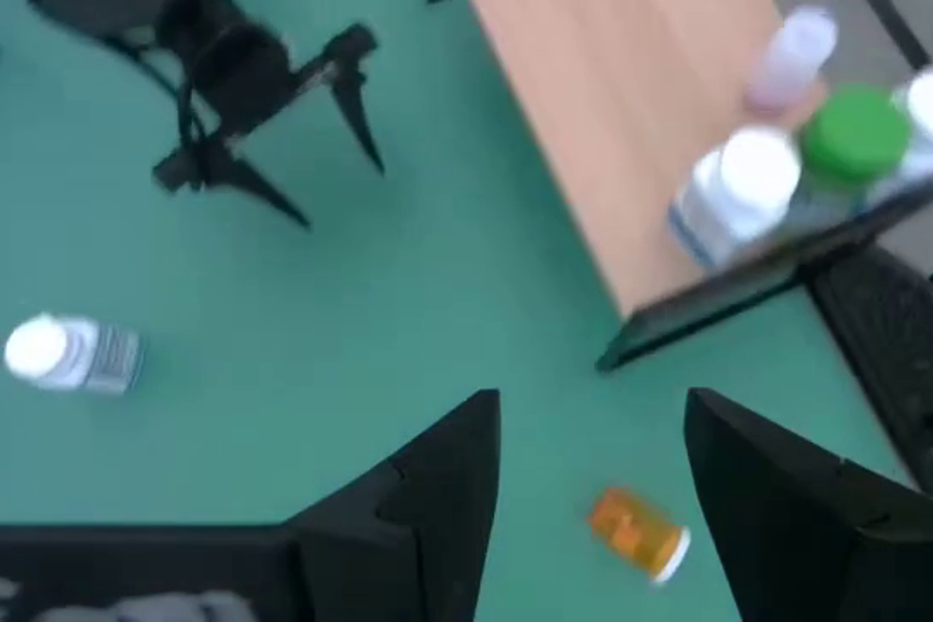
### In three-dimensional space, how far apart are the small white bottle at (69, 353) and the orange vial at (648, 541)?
42.9 centimeters

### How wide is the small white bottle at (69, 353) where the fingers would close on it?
5.1 centimeters

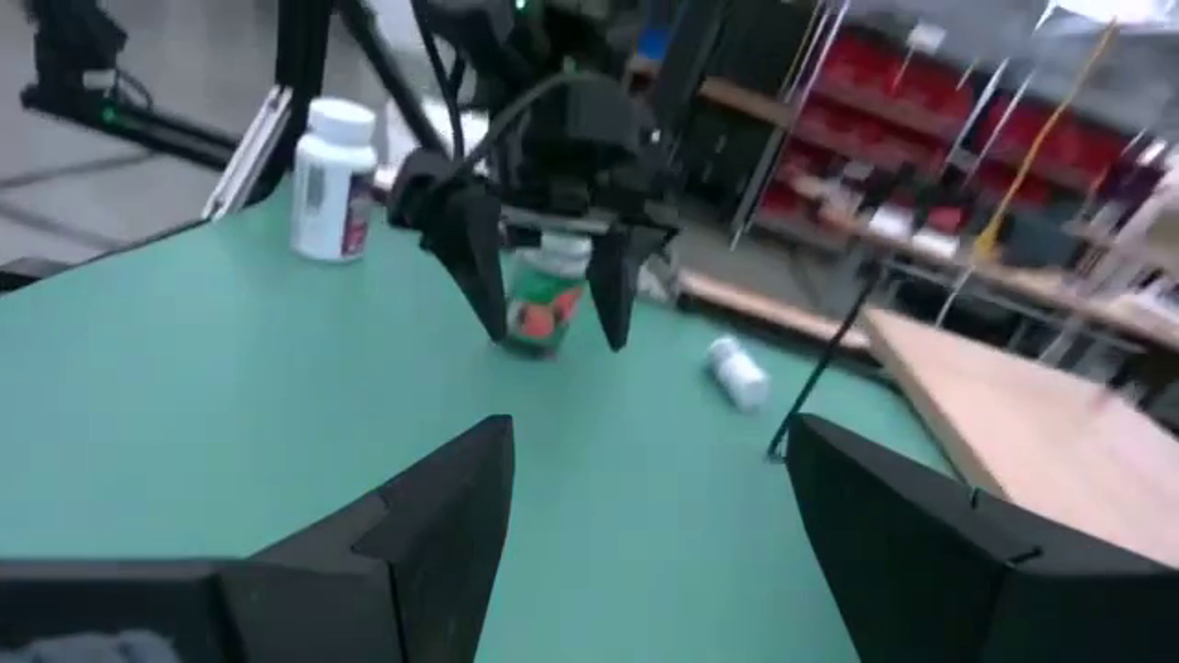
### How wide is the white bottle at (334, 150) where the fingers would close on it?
5.9 centimeters

